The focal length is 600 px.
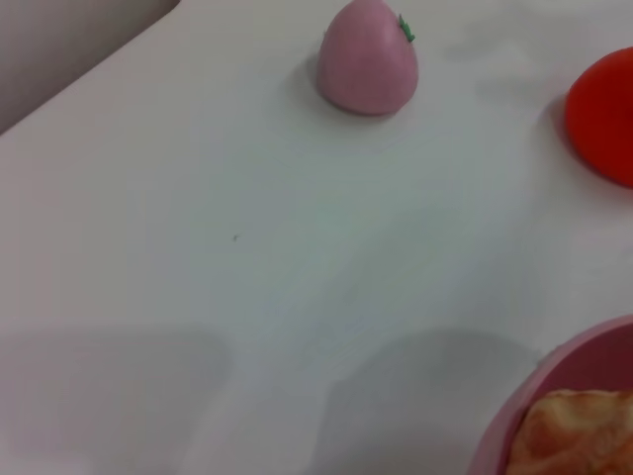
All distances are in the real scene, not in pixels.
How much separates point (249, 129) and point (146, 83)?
6.8cm

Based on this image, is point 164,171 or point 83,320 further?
point 164,171

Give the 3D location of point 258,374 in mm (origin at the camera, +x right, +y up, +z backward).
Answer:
(-24, -62, -279)

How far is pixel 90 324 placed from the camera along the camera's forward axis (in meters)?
0.281

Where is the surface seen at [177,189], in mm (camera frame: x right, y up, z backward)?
(-71, 27, -324)

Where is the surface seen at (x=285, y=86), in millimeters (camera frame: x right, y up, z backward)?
(-15, 94, -371)

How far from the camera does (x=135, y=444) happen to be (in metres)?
0.257

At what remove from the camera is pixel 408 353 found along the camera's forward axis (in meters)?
0.293

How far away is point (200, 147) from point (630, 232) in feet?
0.818

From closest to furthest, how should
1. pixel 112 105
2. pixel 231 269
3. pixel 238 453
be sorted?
1. pixel 238 453
2. pixel 231 269
3. pixel 112 105

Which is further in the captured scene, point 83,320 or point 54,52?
point 54,52

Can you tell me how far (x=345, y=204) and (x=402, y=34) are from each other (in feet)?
0.345

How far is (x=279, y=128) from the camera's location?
354mm

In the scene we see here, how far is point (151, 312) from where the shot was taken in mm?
288

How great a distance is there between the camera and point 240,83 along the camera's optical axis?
368mm

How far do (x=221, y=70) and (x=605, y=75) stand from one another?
0.229 m

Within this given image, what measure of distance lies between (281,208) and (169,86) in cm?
10.6

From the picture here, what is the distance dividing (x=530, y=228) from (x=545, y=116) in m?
0.089

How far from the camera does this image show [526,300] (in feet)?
1.039

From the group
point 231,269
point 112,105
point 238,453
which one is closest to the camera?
point 238,453

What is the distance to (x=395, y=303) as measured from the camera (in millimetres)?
306

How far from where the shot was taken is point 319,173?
0.341m
